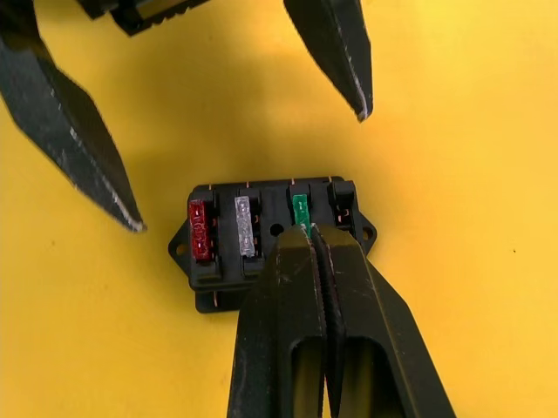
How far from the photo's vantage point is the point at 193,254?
11.9 cm

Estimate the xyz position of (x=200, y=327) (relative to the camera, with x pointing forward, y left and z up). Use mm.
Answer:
(134, 31, -47)

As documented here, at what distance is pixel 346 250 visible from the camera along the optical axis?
2.98 inches

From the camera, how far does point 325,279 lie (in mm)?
72

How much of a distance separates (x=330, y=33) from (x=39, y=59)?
0.252 ft

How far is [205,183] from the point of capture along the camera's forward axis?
0.150 meters

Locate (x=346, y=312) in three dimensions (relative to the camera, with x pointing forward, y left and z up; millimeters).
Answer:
(62, -12, -19)

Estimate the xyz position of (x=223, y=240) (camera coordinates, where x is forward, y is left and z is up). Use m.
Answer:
(0.127, 0.020, -0.012)

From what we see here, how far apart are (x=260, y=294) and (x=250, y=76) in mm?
122

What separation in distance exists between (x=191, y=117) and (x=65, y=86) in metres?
0.069

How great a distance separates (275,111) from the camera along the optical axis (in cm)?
15.7

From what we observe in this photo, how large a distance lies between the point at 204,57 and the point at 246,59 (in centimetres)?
2.0

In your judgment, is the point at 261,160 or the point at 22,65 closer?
the point at 22,65

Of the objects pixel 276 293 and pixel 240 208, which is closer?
pixel 276 293

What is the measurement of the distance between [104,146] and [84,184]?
0.042 ft

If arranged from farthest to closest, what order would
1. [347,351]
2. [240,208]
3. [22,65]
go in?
[240,208] > [22,65] > [347,351]

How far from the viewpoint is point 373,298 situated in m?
0.065

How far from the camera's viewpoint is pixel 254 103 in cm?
15.8

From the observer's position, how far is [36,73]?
0.083 meters

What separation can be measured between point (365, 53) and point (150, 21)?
78 millimetres

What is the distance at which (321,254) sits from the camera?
3.12 inches

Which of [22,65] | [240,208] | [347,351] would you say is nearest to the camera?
[347,351]

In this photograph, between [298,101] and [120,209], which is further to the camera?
[298,101]
